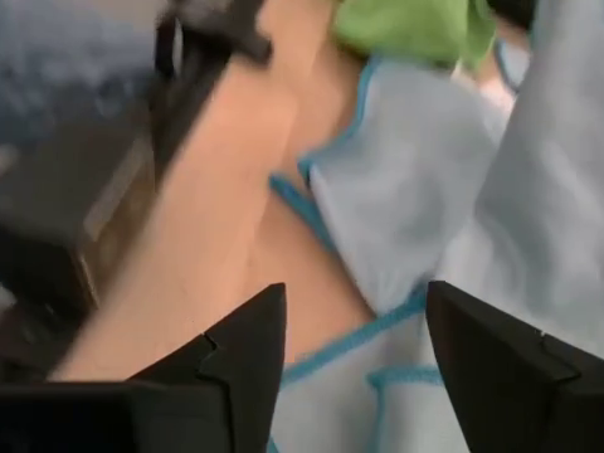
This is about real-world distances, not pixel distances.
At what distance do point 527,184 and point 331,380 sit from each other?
12.0 centimetres

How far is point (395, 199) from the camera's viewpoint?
0.208 m

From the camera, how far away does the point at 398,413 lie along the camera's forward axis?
160mm

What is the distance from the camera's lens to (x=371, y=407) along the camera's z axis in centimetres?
15.9

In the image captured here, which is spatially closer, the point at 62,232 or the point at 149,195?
the point at 62,232

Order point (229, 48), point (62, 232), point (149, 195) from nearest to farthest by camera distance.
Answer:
point (62, 232) → point (149, 195) → point (229, 48)

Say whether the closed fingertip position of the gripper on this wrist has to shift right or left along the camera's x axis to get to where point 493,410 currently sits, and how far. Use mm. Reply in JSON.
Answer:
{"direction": "right", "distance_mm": 20}

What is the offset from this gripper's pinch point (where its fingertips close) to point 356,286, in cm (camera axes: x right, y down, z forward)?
(1.1, 0.8, 7.7)

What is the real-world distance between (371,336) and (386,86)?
0.160 metres

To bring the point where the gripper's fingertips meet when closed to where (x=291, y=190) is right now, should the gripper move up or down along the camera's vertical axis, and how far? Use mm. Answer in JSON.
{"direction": "up", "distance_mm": 36}

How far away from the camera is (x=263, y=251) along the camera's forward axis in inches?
6.97

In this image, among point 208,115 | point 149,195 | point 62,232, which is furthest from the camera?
point 208,115

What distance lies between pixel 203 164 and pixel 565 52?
15.8 cm

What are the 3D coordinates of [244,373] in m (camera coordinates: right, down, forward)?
(-0.009, 0.024, 0.066)

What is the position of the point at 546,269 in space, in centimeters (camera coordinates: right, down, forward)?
(10.9, 1.9, 17.6)

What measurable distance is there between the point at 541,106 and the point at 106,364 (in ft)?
0.627

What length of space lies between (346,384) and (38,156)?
12.9cm

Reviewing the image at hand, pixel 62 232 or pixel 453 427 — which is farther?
pixel 453 427

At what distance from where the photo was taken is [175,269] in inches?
6.22

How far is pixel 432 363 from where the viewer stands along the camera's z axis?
0.574 ft

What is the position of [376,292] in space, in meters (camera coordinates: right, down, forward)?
(0.033, 0.029, 0.175)

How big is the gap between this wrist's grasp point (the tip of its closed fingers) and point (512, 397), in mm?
48

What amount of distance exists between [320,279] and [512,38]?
397 millimetres

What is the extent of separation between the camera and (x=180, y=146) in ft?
0.618

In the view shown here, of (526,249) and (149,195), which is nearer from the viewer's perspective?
(149,195)

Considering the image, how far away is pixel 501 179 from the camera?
186 millimetres

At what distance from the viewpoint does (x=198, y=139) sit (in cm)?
19.5
